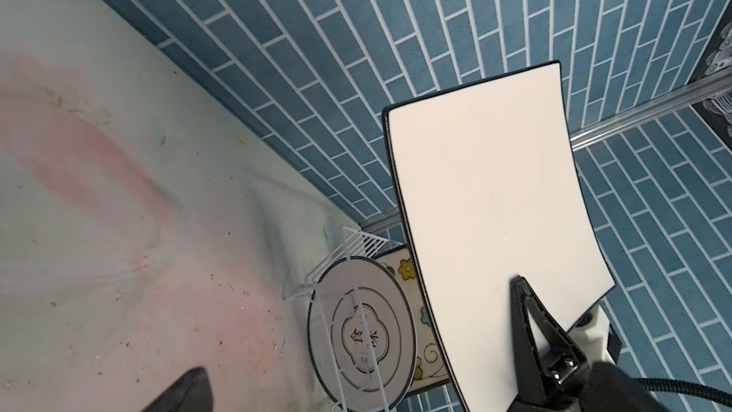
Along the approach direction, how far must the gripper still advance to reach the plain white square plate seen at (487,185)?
about 18.3 centimeters
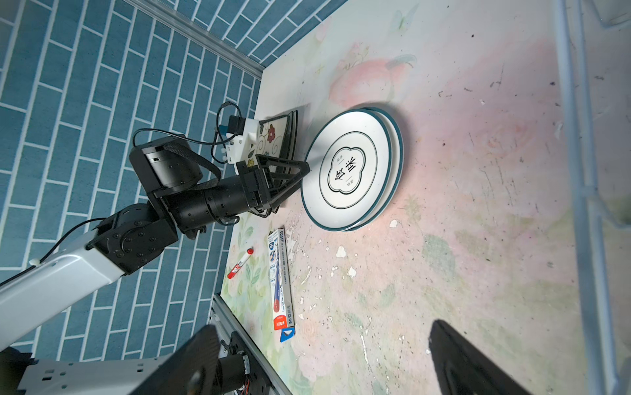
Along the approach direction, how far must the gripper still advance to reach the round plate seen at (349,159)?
about 29.1 centimeters
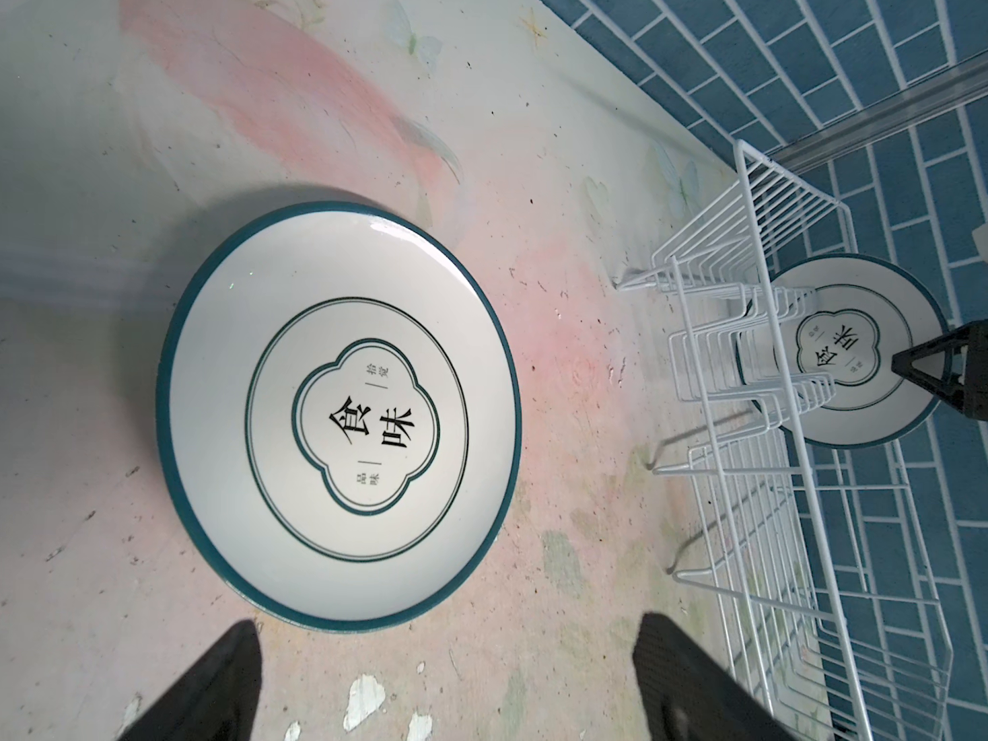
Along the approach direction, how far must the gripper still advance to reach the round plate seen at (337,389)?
about 13.1 centimeters
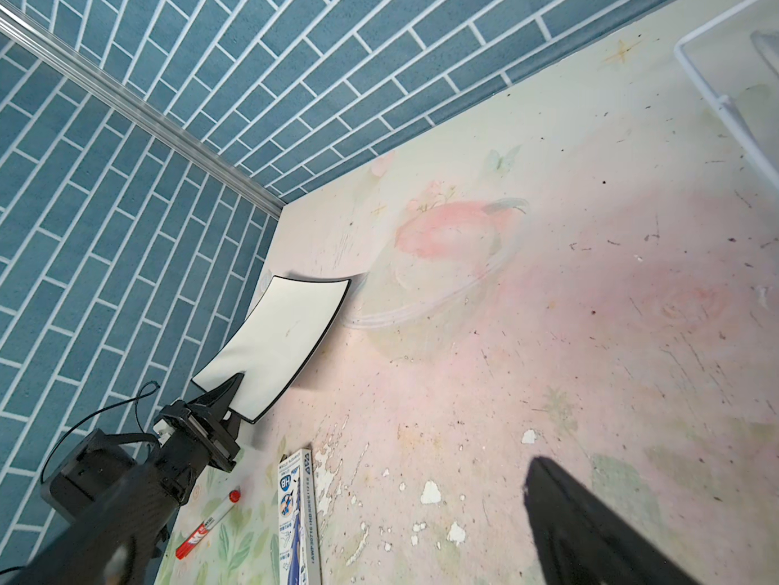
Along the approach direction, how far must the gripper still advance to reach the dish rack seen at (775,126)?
about 22.5 centimeters
